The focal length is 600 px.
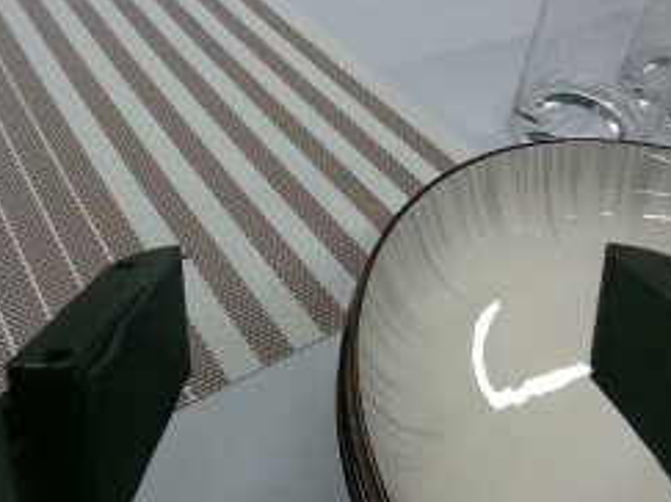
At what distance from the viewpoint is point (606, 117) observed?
0.252 meters

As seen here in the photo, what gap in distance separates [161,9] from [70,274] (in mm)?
197

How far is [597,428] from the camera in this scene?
17.4cm

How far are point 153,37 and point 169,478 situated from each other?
9.41 inches

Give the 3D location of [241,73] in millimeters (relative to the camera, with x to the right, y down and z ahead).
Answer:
(-47, -89, 299)

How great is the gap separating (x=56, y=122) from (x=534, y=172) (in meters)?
0.199

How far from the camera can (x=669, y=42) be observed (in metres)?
0.220

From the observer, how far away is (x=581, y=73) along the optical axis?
0.244m

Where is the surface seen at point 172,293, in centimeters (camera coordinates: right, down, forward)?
(-2.5, 0.7, 9.4)

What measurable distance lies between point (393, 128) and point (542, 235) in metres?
0.104

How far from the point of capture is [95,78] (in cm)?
28.4

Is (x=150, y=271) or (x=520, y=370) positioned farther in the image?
(x=520, y=370)

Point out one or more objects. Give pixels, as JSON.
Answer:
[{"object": "glasses", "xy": [644, 31]}]

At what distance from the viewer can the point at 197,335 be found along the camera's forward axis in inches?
7.56

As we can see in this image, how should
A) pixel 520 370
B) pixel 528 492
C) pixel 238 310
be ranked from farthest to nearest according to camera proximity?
1. pixel 238 310
2. pixel 520 370
3. pixel 528 492

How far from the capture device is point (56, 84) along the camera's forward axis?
27.8 centimetres

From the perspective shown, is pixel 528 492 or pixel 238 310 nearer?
pixel 528 492

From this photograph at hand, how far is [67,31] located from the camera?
0.312m
